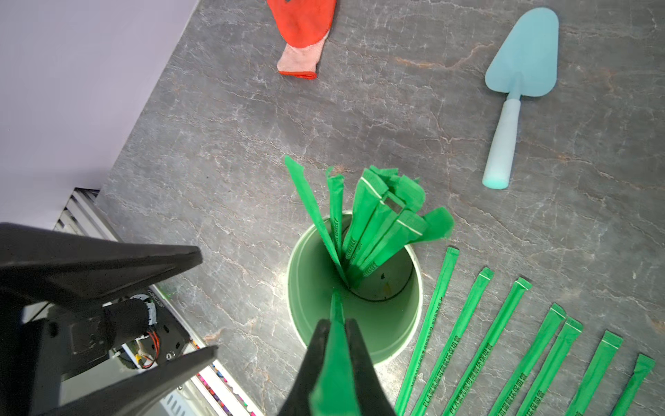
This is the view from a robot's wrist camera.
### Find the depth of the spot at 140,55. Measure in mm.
Depth: 440 mm.

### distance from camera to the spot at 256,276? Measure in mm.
Roughly 364 mm from the viewpoint.

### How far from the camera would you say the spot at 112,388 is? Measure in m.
It's about 0.093 m away.

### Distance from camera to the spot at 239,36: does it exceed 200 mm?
Yes

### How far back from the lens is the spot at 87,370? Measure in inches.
Its depth is about 11.9 in.

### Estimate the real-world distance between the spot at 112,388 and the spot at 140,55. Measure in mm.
Approximately 552 mm.

